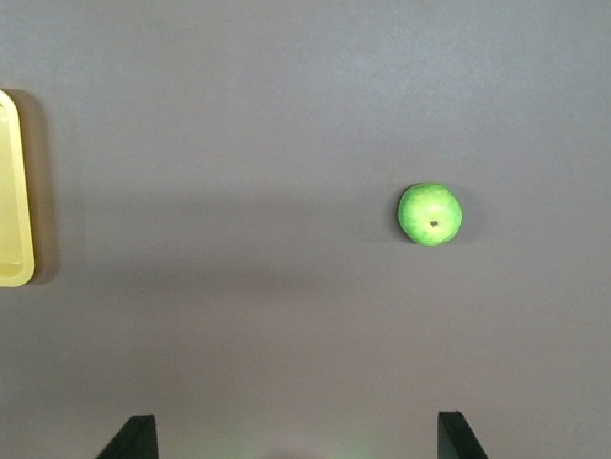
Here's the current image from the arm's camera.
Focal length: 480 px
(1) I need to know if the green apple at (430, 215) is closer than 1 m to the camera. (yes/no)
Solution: Yes.
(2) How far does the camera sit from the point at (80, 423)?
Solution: Around 0.745 m.
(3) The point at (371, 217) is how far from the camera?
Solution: Around 0.644 m.
